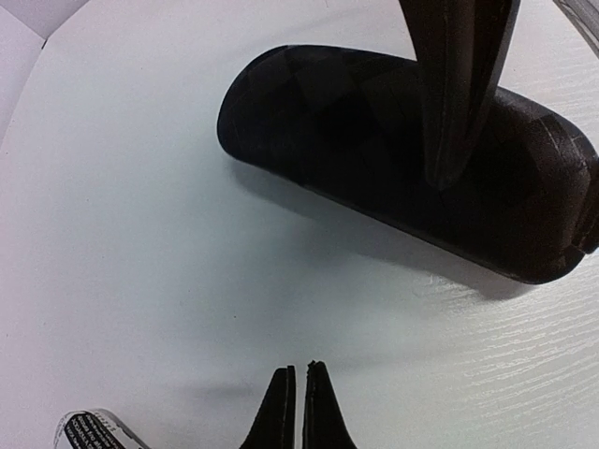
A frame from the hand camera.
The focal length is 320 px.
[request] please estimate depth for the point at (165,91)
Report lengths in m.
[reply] 0.211 meters.
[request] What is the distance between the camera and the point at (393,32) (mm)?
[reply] 154 millimeters.
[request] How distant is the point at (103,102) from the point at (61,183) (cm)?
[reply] 8.4 centimeters.
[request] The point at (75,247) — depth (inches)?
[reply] 7.9 inches.
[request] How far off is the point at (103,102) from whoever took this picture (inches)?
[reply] 9.7 inches.
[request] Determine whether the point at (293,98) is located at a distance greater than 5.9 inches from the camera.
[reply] No.
